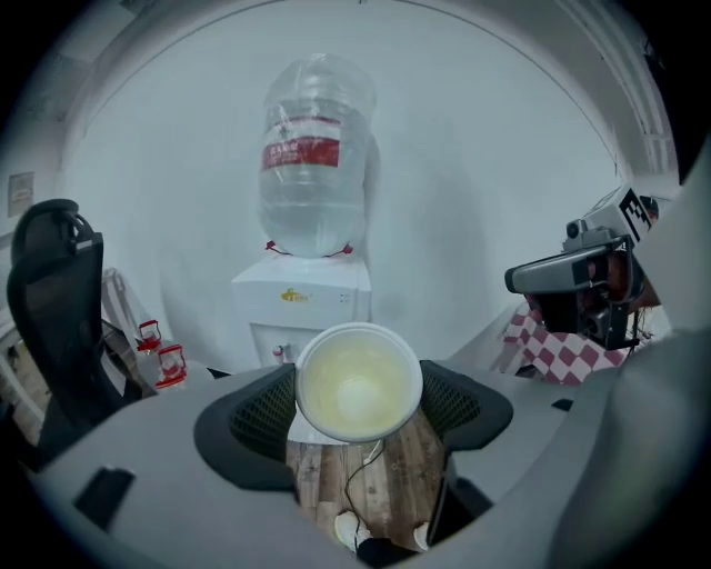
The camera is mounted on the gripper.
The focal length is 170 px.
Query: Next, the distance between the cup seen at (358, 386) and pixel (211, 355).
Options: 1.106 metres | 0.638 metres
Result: 1.106 metres
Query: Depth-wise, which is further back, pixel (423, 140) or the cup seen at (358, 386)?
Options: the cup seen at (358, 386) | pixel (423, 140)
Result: pixel (423, 140)
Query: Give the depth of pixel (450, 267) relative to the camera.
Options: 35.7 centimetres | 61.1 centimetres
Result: 61.1 centimetres
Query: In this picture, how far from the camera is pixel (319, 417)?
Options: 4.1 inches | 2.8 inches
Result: 2.8 inches
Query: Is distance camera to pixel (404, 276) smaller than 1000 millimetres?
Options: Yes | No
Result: Yes
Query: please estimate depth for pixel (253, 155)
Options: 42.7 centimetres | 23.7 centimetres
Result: 42.7 centimetres
